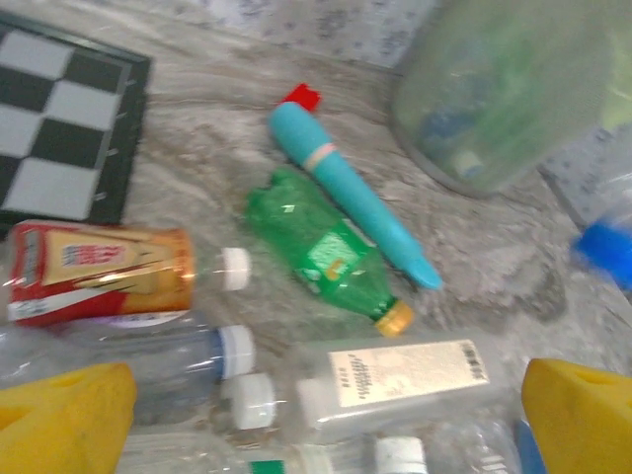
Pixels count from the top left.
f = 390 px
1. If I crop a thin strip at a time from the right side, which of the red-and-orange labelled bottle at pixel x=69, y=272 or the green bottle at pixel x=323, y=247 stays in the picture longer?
the red-and-orange labelled bottle
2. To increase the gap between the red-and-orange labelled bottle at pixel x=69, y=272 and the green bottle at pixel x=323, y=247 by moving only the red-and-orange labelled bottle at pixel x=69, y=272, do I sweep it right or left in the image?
left
